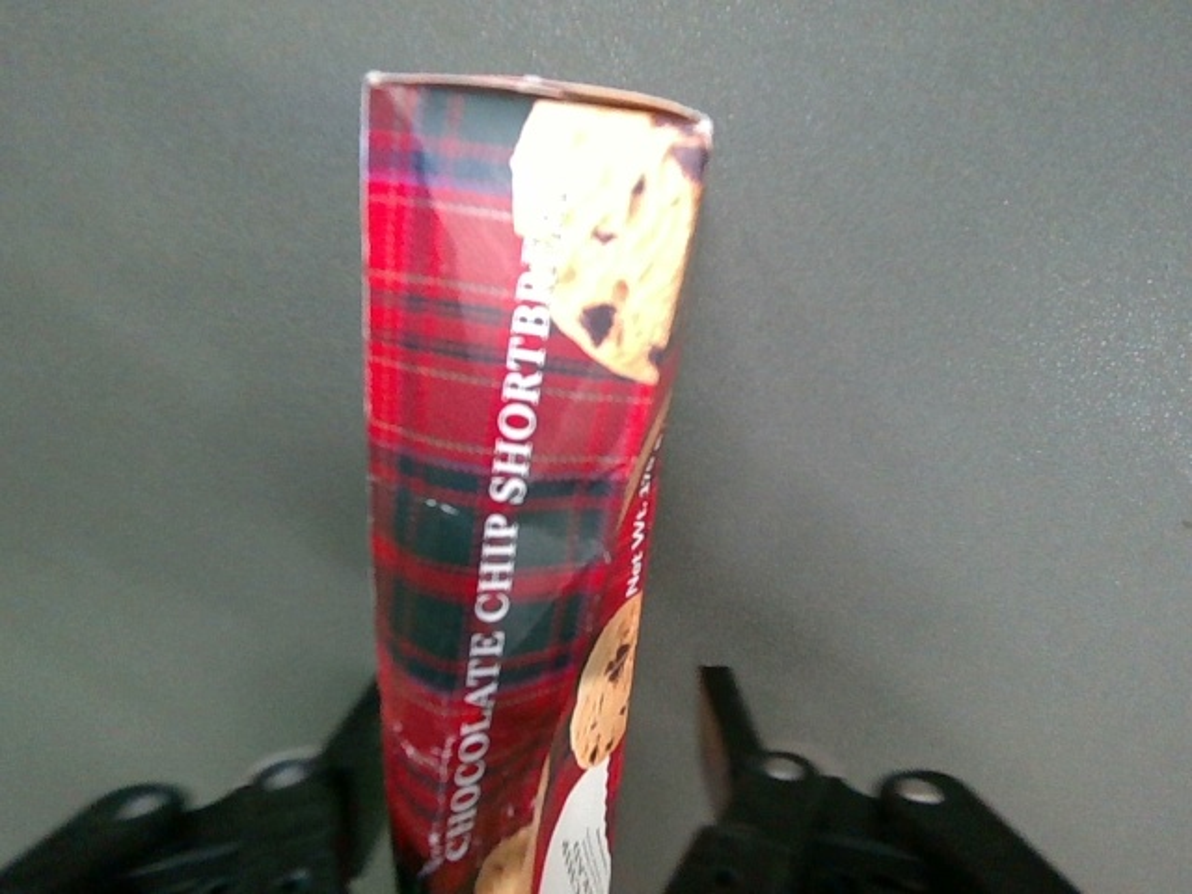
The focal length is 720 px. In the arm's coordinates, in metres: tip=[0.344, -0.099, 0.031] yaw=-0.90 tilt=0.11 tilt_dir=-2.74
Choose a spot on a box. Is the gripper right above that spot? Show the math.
Box: at (522, 371)
Going straight down, the gripper lands at: (547, 688)
Offset right in the picture ≈ 0.006 m (measured parallel to the ground, though from here the point appears left of the landing spot)
Offset up in the picture ≈ 0.082 m
Picture right, in the arm's axes = (cos(yaw), sin(yaw)) = (cos(-0.90), sin(-0.90)) = (0.622, -0.783)
Picture up, in the arm's axes = (-sin(yaw), cos(yaw)) = (0.783, 0.622)
Move = offset right · picture right + offset up · picture up = 0.006 · (0.622, -0.783) + 0.082 · (0.783, 0.622) = (0.068, 0.046) m
Goal = tip + move = (0.344, -0.099) + (0.068, 0.046) = (0.412, -0.053) m
Distance to move = √(0.068² + 0.046²) = 0.082 m
Lined up (within 0.02 m)? 0.082 ≥ 0.02, so no
